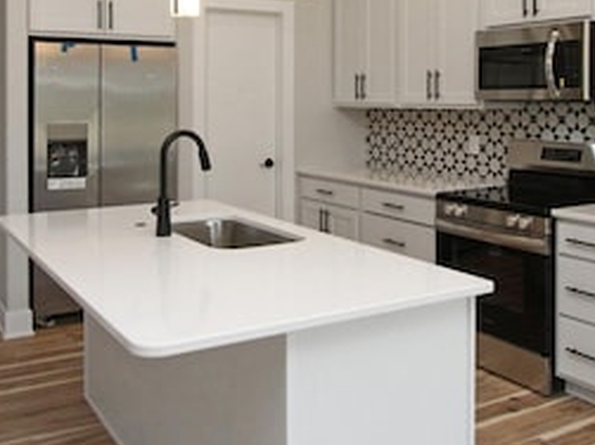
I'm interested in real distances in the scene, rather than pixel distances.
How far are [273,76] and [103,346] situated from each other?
253 centimetres

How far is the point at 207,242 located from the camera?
3.04m

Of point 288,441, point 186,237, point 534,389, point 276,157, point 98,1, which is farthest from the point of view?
point 276,157

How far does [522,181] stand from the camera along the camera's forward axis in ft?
13.6

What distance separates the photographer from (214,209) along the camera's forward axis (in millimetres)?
3318

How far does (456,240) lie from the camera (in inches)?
156

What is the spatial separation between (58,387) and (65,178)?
1.33m

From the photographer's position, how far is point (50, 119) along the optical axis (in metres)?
4.38

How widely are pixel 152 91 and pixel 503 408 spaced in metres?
2.74

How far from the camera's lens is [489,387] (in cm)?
366

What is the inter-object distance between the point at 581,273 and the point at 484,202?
0.61 m

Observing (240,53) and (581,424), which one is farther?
(240,53)

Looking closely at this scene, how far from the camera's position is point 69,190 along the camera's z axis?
450 cm

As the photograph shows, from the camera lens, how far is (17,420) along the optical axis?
330 cm

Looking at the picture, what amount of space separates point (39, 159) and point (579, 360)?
3.07 meters

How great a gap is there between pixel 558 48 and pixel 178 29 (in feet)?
7.72

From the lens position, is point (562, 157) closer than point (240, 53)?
Yes

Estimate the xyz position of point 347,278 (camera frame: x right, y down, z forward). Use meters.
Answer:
(0.14, 0.15, 2.09)

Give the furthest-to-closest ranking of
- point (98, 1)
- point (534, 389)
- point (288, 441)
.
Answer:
point (98, 1)
point (534, 389)
point (288, 441)

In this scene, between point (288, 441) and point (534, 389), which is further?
point (534, 389)

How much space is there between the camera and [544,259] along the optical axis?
347cm

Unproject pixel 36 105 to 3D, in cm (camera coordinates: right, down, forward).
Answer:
(-152, -69, 433)

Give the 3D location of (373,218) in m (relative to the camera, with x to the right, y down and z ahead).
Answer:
(0.46, -0.03, 4.57)
